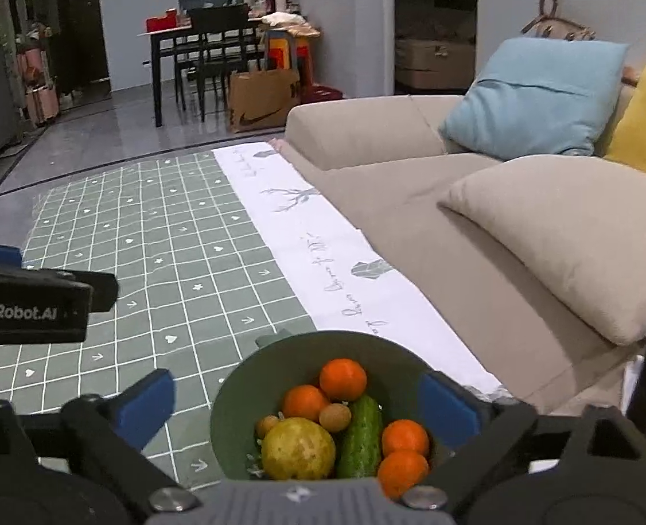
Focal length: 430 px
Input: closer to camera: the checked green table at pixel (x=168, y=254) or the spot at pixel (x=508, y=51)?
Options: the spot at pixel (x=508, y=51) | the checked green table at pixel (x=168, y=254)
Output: the checked green table at pixel (x=168, y=254)
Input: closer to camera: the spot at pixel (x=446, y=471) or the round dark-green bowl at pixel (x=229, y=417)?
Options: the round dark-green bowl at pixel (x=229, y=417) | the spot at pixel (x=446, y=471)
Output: the spot at pixel (x=446, y=471)
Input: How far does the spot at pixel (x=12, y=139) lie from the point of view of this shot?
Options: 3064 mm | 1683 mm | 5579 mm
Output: 3064 mm
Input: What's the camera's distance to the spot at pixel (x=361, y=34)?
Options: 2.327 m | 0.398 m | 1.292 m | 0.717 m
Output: 2.327 m
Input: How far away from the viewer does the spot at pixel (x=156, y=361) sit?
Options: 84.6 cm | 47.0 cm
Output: 47.0 cm
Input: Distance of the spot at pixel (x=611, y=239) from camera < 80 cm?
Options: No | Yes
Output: Yes
